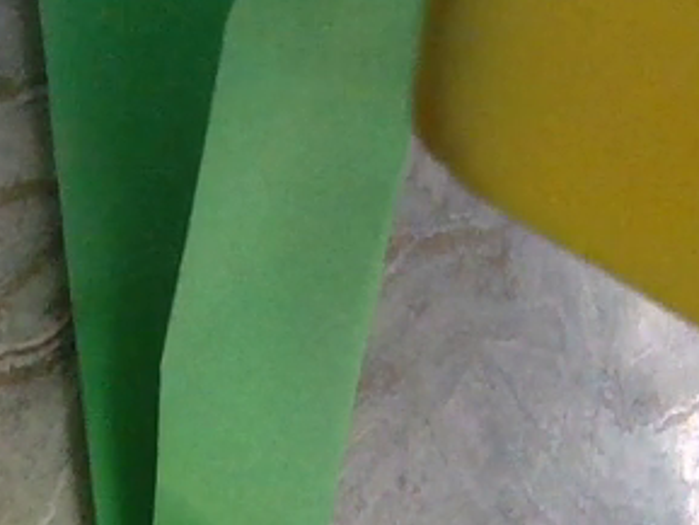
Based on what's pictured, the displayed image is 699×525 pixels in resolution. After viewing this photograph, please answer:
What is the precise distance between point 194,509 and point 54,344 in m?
0.022

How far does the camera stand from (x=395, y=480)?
0.125 metres

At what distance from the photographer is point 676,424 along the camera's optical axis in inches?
9.89

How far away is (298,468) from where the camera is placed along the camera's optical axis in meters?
0.096

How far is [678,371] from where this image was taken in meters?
0.249

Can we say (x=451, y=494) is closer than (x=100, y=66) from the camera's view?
No

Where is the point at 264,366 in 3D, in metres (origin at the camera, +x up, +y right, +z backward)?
(-0.010, -0.008, -0.090)

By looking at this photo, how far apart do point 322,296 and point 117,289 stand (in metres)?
0.024

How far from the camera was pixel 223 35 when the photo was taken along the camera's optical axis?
0.078m

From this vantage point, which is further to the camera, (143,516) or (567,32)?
(143,516)

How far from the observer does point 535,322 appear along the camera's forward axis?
16.4cm

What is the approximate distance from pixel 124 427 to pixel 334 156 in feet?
0.103

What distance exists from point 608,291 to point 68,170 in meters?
0.144

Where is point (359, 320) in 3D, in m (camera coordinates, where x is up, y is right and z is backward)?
(-0.006, 0.001, -0.098)

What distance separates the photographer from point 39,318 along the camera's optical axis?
2.91 inches

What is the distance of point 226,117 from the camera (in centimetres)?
8.0

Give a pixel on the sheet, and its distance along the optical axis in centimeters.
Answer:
(257, 197), 8.4 centimeters

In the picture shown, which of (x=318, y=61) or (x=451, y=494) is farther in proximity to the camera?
(x=451, y=494)
